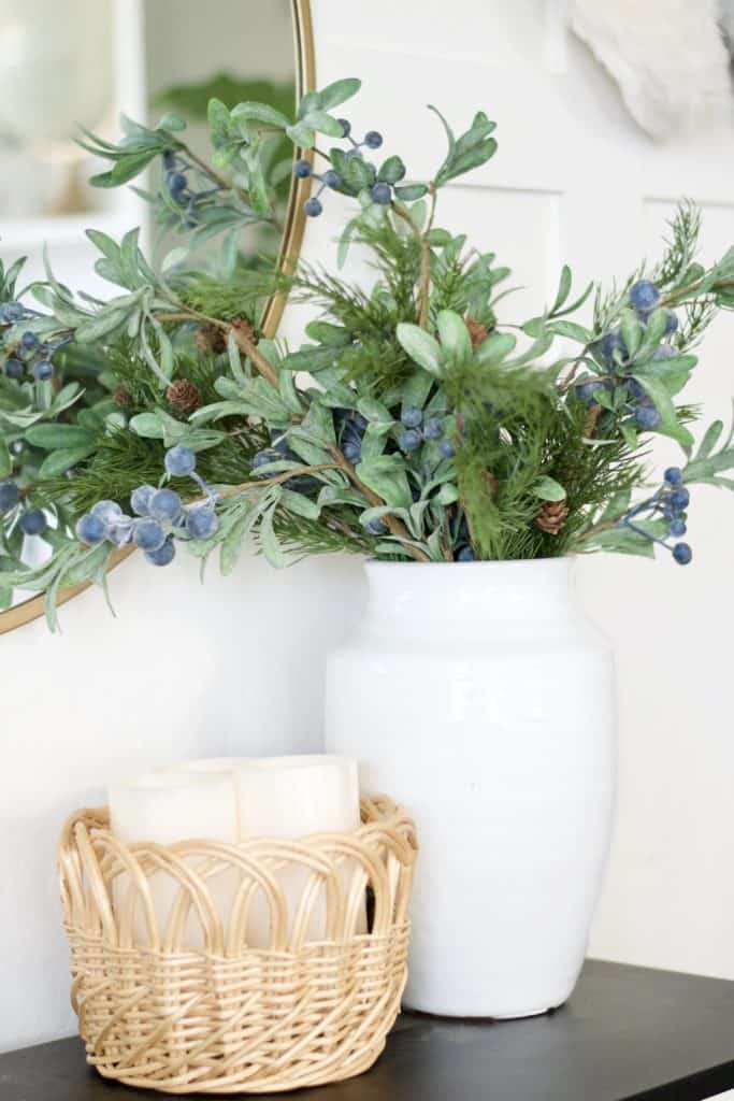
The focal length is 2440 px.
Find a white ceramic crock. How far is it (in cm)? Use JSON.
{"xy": [485, 770], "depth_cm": 166.2}
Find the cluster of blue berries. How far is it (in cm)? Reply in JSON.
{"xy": [617, 345], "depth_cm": 161.3}
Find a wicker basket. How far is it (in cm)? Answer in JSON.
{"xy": [231, 978], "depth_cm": 152.3}
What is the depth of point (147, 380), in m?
1.696
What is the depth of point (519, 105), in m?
2.013
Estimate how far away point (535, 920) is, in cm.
169.5
